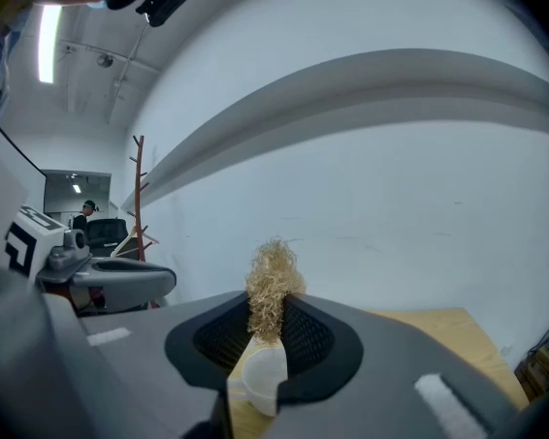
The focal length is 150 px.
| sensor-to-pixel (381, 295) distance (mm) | 368 |
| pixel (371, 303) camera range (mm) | 383 |
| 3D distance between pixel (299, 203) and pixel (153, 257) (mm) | 1572 |
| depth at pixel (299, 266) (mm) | 494 |
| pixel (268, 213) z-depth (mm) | 542 |
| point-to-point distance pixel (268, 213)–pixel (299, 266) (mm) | 222 |
